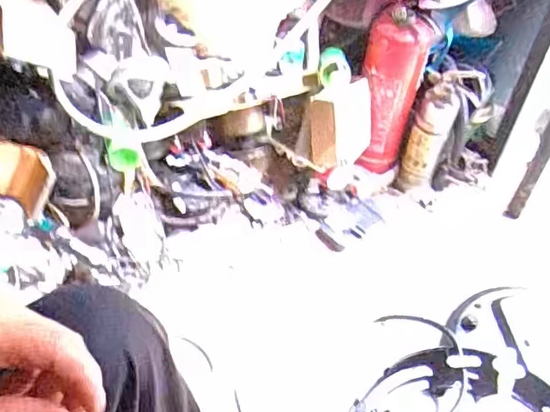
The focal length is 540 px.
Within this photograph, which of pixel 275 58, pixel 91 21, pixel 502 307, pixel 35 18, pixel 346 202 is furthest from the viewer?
pixel 346 202

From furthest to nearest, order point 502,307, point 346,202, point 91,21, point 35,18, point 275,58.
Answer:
1. point 346,202
2. point 275,58
3. point 91,21
4. point 35,18
5. point 502,307

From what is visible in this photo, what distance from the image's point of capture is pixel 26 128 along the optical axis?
1085 millimetres

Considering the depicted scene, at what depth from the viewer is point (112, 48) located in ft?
3.911

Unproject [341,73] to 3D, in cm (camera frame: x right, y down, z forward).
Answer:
(15.2, -30.3, 123.4)

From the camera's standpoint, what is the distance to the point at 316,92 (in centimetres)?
124.7

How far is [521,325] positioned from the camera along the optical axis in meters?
0.529

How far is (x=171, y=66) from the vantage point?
1164 mm

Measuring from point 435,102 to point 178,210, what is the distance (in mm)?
673

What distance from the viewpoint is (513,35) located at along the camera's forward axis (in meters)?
1.402

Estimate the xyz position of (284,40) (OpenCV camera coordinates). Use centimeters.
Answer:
(2.3, -38.1, 124.5)

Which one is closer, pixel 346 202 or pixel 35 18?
pixel 35 18

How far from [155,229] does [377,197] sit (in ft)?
1.993

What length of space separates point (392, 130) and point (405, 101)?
8.4 cm

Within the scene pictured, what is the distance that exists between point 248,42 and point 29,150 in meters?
0.524

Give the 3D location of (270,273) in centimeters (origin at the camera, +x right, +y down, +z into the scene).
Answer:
(-1.1, 16.0, 126.4)

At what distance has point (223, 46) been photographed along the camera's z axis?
122.3 cm

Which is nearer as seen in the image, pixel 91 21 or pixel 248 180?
pixel 91 21

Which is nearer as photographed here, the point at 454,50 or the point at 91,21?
the point at 91,21

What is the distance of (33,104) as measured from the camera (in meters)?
1.048

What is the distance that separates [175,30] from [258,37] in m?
0.191

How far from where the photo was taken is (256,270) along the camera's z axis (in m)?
1.256

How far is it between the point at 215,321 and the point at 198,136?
0.410 metres
